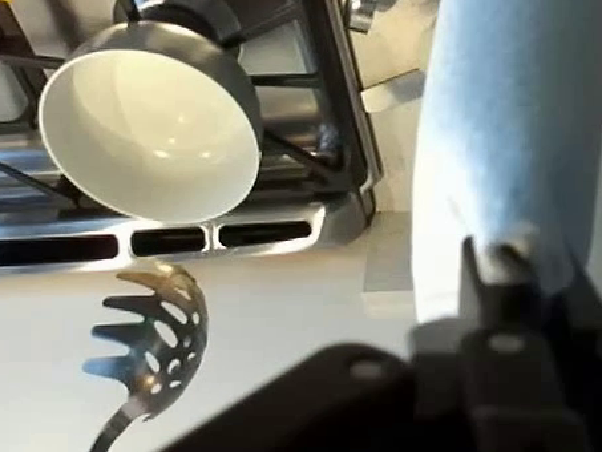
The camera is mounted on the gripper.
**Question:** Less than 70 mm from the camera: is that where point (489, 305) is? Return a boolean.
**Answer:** false

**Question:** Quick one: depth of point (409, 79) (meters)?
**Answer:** 0.817 m

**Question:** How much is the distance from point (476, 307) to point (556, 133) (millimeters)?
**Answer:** 40 mm

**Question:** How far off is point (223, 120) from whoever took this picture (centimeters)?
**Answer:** 76.2 cm

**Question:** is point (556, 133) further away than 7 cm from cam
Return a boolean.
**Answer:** true

